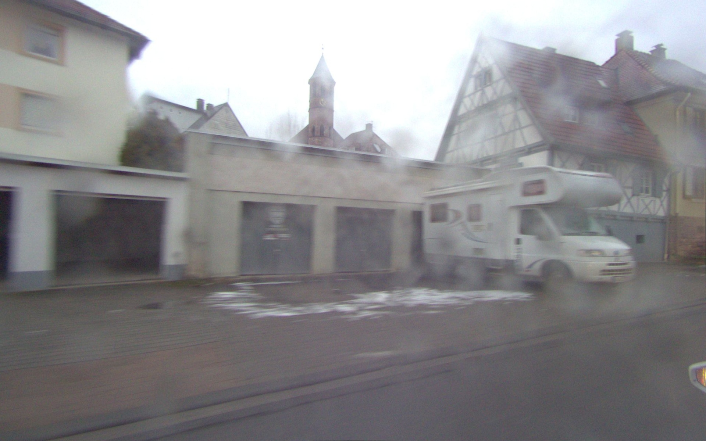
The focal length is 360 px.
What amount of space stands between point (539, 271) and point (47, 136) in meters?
18.4

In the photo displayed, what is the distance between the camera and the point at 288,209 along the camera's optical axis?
38.0 ft

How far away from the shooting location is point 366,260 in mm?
12758

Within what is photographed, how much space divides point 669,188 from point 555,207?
13.2m

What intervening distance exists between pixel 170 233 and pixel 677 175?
21803mm

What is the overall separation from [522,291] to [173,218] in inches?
346

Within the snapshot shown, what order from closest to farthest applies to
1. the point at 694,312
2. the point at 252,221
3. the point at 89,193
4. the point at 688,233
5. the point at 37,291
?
the point at 694,312, the point at 37,291, the point at 89,193, the point at 252,221, the point at 688,233

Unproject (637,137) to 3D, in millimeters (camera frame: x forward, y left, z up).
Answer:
(17227, -13415, 3903)

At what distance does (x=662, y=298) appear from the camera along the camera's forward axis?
24.7 ft

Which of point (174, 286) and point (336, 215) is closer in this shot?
point (174, 286)

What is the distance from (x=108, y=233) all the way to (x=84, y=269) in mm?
3525

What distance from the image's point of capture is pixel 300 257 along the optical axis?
11.7 metres

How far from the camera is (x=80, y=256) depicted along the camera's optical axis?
42.7 ft

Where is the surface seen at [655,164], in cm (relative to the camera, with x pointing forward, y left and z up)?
(1667, -1378, 261)

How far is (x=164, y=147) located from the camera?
15221mm

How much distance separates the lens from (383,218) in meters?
13.1

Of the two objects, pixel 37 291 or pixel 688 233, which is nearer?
pixel 37 291

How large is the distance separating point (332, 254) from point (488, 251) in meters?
4.86

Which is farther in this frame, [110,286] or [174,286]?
[174,286]

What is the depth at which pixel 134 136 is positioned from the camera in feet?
49.5

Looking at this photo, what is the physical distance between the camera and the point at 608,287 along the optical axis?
27.8ft

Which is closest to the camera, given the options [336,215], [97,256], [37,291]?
[37,291]

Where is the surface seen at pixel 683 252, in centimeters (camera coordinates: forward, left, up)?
(1731, -1569, -134)
